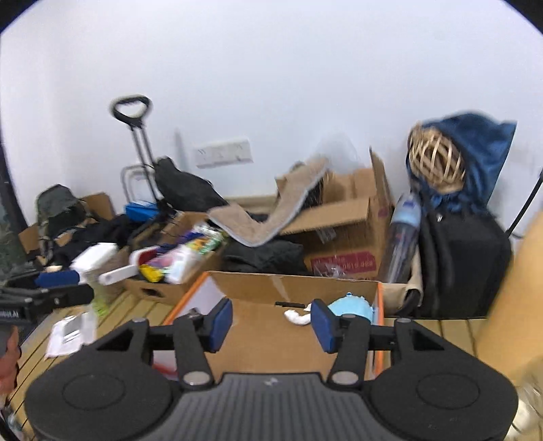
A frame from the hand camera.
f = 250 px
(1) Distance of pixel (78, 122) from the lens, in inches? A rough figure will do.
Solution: 41 inches.
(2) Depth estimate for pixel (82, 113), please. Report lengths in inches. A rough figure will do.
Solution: 39 inches.
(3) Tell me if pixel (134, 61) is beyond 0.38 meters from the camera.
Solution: Yep.
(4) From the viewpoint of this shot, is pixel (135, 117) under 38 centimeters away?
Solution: Nope.
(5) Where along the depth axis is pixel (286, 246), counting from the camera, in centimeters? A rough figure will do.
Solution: 48 centimeters.
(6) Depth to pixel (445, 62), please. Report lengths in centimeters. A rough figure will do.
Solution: 51 centimeters.
